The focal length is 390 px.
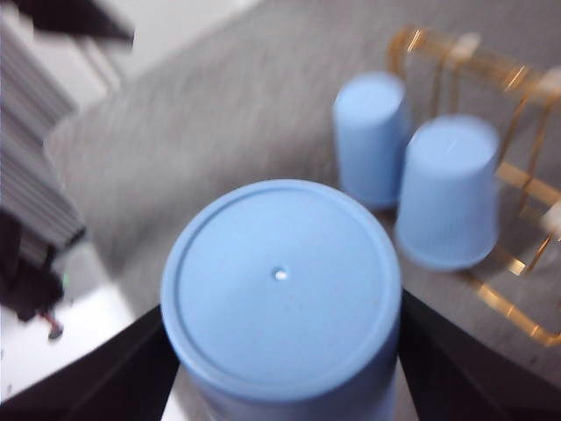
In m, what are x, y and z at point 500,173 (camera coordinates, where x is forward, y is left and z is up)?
(0.422, -0.226, 0.038)

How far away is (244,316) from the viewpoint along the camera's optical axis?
88 mm

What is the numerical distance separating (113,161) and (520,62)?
59.3cm

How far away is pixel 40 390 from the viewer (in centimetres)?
7.3

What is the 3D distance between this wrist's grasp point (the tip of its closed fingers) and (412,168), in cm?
19.5

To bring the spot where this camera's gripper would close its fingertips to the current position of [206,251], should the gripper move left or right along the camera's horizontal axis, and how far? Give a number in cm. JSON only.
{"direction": "left", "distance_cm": 2.1}

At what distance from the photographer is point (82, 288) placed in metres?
0.483

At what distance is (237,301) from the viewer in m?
0.090

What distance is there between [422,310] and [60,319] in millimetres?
479

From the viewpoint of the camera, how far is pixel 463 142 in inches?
10.86

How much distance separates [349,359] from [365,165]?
28.6 cm

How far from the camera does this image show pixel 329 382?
7.7 centimetres

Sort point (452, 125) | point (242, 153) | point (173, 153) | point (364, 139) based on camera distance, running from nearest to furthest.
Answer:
point (452, 125), point (364, 139), point (242, 153), point (173, 153)

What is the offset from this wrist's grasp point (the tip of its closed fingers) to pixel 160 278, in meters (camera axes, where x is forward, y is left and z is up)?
(0.340, 0.149, -0.051)

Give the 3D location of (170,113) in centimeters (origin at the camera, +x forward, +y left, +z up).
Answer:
(65.8, 19.4, 15.9)

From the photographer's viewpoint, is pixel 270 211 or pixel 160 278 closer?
pixel 270 211

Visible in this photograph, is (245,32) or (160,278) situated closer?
(160,278)

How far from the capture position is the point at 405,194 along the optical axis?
0.311 m

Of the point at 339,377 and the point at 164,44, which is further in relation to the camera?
the point at 164,44

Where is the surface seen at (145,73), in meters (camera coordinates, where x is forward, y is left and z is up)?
(0.761, 0.273, 0.261)

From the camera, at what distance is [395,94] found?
325mm

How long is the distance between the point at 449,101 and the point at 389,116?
0.233 metres

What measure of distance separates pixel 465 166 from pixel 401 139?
7.9 cm

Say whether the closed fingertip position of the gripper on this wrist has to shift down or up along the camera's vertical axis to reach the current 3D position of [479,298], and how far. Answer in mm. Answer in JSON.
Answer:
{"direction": "down", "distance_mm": 50}

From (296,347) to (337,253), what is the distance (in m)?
0.024

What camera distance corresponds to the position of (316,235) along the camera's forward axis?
98 millimetres

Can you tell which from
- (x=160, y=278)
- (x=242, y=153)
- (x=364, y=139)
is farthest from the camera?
(x=242, y=153)
